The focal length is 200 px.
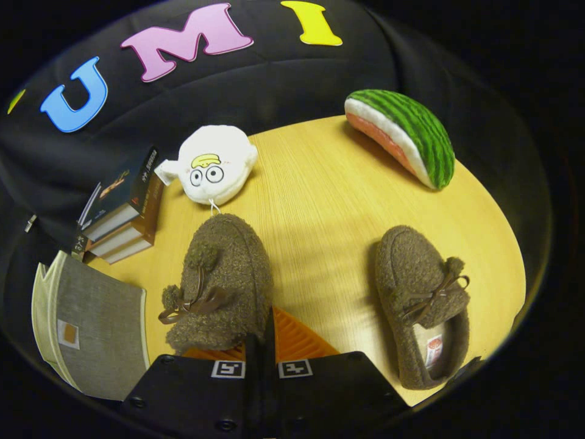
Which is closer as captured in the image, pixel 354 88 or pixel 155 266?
pixel 155 266

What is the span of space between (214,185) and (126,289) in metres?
0.251

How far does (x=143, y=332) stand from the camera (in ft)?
0.661

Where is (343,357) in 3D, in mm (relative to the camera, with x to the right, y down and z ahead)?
(26, 69, 66)

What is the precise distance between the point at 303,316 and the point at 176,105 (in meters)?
0.692

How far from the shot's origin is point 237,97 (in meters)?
0.498

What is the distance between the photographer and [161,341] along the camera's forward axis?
19.7 cm

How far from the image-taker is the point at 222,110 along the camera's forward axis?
20.43 inches

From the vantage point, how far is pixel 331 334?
0.643 ft

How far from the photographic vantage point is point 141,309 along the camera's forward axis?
8.91 inches

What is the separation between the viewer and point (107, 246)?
10.46 inches

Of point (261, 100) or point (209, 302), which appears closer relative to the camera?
point (209, 302)

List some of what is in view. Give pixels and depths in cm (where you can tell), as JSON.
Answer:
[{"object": "grey fabric storage box", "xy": [95, 329]}, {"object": "brown fuzzy shoe", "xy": [223, 274], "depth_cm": 12.5}, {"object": "watermelon-slice plush", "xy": [403, 134], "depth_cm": 25.8}, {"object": "wooden table", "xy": [329, 201], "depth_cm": 31.9}]

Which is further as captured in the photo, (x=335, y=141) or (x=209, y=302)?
(x=335, y=141)

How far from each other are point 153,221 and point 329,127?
0.490m

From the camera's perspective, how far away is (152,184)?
0.372 m

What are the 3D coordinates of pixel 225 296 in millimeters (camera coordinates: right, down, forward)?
(-41, 56, 112)

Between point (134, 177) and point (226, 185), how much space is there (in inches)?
7.41
